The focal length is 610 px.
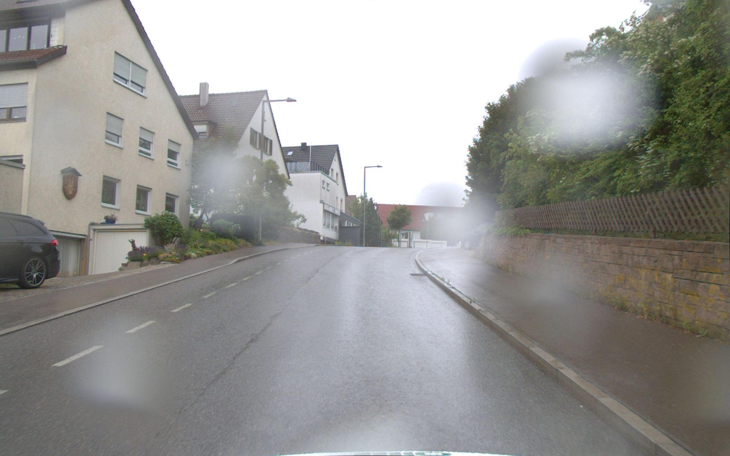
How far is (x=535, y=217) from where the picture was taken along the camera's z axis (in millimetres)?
16783

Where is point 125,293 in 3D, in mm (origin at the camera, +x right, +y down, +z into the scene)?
(-4999, 1354, 12504)

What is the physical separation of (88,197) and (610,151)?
2053cm

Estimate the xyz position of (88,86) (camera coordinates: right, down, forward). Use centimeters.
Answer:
(-1168, -542, 2535)

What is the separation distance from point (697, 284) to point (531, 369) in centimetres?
308

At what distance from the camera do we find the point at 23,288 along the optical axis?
13.8 meters

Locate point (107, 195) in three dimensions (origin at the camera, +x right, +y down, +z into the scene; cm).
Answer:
(-1157, -121, 2695)

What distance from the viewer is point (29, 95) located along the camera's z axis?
22770 millimetres

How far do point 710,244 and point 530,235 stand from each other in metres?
8.84

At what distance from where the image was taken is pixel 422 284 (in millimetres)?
16567

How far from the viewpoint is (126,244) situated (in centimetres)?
2512

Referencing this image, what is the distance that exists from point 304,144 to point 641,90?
61.0 meters

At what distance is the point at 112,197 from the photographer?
27.2 meters

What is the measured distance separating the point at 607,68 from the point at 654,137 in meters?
1.70

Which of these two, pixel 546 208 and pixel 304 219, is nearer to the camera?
pixel 546 208

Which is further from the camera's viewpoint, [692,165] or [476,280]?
[476,280]

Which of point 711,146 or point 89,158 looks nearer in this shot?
point 711,146

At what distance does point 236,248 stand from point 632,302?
21438mm

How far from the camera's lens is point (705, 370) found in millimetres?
6135

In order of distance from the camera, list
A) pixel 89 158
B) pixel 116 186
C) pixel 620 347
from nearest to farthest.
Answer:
pixel 620 347, pixel 89 158, pixel 116 186

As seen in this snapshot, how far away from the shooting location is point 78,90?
24.8m

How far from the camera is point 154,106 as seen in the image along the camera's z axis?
29.8 m

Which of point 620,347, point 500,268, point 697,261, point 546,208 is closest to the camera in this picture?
point 620,347
